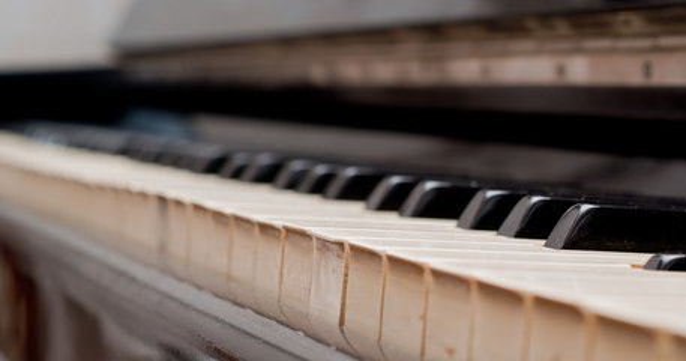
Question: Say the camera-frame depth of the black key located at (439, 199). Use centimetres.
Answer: Around 45.8 centimetres.

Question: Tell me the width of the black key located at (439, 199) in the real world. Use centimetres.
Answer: About 1.2 centimetres across.

